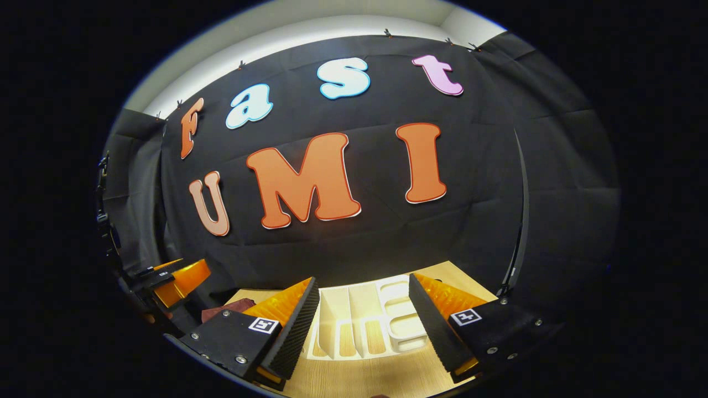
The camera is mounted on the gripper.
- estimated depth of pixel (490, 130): 52.9 cm
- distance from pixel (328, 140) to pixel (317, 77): 29.1 cm
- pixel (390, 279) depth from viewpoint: 46.0 cm
